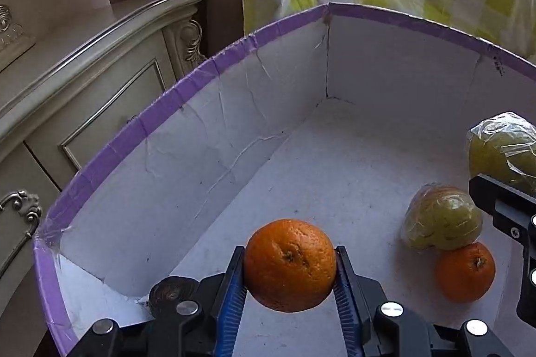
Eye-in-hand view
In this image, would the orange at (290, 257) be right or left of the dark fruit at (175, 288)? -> right
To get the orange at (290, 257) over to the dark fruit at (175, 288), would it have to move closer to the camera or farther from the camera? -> farther
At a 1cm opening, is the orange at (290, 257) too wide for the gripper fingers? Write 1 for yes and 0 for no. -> 1
